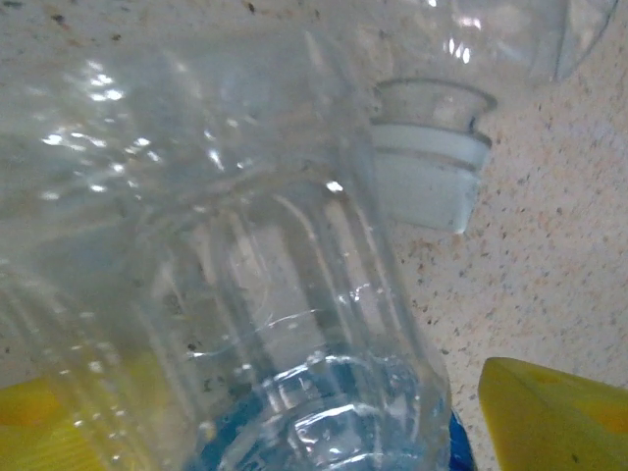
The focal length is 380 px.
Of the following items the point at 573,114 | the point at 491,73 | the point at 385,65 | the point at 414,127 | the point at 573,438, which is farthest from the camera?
the point at 573,114

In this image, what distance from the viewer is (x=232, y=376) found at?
0.097 metres

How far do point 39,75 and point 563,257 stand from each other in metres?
0.196

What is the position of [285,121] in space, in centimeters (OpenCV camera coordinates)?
(-0.8, -3.2, 10.7)

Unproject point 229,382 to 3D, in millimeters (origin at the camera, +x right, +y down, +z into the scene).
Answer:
(-22, 37, 97)

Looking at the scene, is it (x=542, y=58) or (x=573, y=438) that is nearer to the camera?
(x=573, y=438)

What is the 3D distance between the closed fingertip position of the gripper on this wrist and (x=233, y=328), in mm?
25

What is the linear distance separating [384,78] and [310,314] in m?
0.077

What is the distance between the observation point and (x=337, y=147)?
115mm

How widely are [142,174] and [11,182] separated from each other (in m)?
0.026

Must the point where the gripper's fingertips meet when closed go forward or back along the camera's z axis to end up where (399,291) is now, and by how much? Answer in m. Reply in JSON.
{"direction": "forward", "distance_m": 0.035}

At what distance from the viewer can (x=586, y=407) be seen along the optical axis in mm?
67

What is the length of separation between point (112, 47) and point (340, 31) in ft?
0.207

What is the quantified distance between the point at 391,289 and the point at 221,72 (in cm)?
8.3

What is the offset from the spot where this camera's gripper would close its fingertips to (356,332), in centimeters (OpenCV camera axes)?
(1.2, -0.4, 2.4)

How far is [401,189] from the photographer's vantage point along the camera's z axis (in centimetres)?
8.6

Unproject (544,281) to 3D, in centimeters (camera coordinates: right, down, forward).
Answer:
(9.9, 2.0, 16.2)

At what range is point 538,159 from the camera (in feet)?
0.517

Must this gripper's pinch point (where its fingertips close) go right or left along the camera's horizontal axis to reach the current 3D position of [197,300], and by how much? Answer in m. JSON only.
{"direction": "left", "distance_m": 0.031}

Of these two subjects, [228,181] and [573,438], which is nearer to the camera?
[573,438]

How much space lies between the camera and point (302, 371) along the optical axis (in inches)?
3.94

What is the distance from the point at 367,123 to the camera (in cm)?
12.0

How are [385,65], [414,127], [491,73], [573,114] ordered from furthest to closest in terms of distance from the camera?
[573,114]
[491,73]
[385,65]
[414,127]

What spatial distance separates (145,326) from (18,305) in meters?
0.026

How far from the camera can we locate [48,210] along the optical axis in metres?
0.084

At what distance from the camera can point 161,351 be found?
0.306 feet

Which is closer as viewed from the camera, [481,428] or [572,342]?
[481,428]
